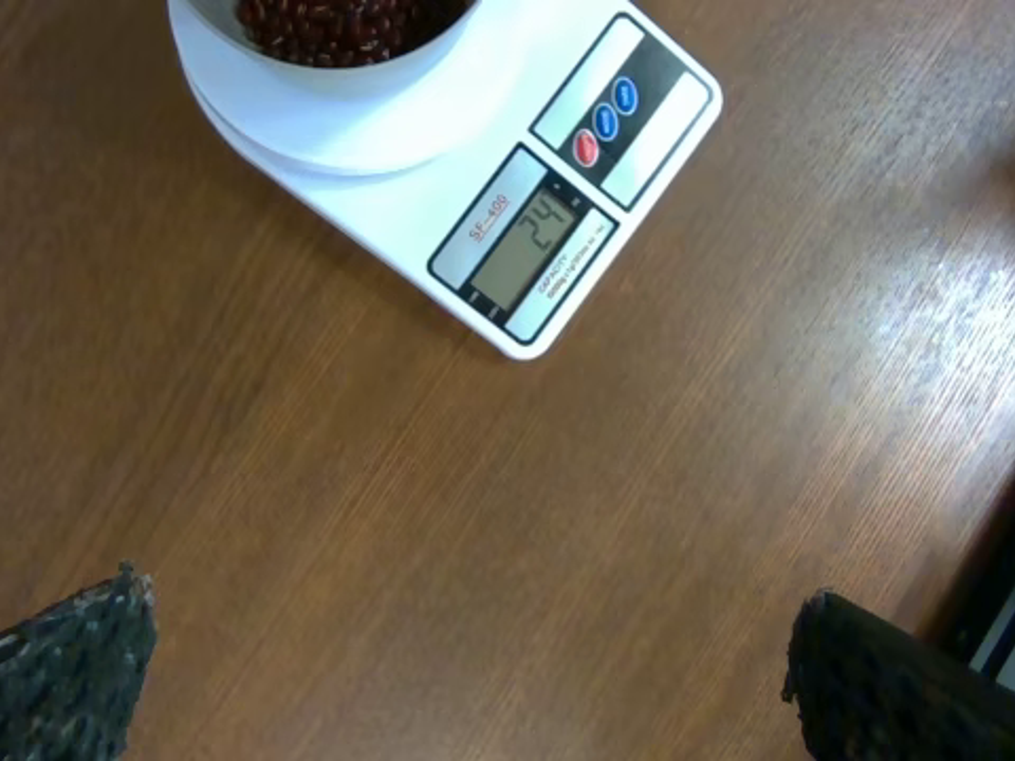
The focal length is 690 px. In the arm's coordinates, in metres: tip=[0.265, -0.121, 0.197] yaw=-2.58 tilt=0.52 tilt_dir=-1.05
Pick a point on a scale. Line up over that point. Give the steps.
Scale: at (489, 161)
Where the gripper would land: (469, 487)
Error right in the picture ~ 0.007 m
Error up in the picture ~ 0.137 m
Picture right, in the arm's axes = (cos(yaw), sin(yaw)) = (cos(-2.58), sin(-2.58)) = (-0.846, -0.533)
Picture up, in the arm's axes = (-sin(yaw), cos(yaw)) = (0.533, -0.846)
Move = error right * picture right + error up * picture up = 0.007 * (-0.846, -0.533) + 0.137 * (0.533, -0.846) = (0.067, -0.120) m
Goal = tip + move = (0.265, -0.121) + (0.067, -0.120) = (0.332, -0.241) m
Length of the move = sqrt(0.067**2 + (-0.120)**2) = 0.137 m
Already lined up (within 0.02 m)? 0.137 >= 0.02, so no
